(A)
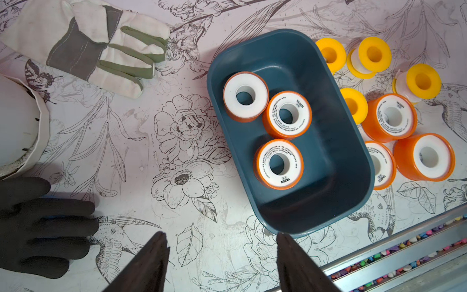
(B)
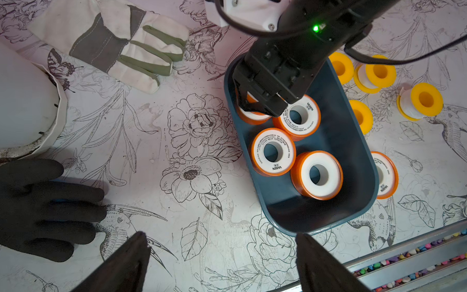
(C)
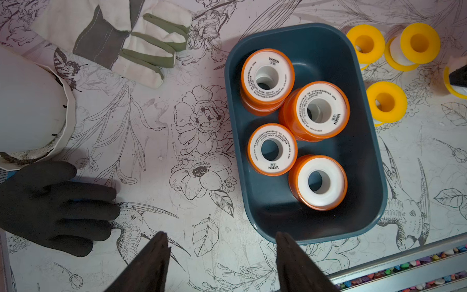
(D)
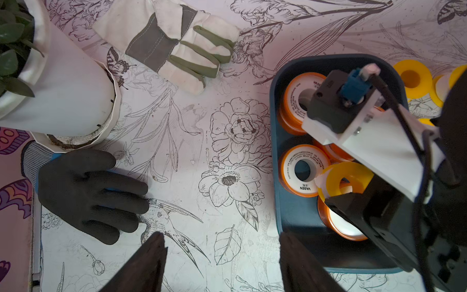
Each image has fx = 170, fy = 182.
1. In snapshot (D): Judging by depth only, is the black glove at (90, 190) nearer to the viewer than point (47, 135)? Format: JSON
{"value": true}
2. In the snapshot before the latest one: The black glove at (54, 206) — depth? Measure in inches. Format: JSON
{"value_in": 9.4}
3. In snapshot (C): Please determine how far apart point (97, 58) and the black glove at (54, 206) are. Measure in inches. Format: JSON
{"value_in": 9.0}
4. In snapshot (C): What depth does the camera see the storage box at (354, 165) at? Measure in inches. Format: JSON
{"value_in": 9.7}
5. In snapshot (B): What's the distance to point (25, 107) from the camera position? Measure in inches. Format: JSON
{"value_in": 8.6}
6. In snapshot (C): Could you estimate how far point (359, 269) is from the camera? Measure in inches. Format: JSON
{"value_in": 10.5}
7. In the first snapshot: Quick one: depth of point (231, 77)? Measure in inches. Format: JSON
{"value_in": 10.8}
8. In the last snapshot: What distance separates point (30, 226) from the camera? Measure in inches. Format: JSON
{"value_in": 11.2}
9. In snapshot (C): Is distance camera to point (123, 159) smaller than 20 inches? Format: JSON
{"value": true}
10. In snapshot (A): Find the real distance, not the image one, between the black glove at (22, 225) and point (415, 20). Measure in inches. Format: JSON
{"value_in": 28.2}
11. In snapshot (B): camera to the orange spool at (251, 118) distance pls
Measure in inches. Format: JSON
{"value_in": 11.3}
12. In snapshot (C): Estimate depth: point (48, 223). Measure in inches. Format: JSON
{"value_in": 9.3}
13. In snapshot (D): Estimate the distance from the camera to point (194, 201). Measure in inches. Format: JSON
{"value_in": 11.2}
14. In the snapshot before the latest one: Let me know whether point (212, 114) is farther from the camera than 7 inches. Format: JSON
{"value": true}
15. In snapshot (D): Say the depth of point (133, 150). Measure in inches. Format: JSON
{"value_in": 11.7}
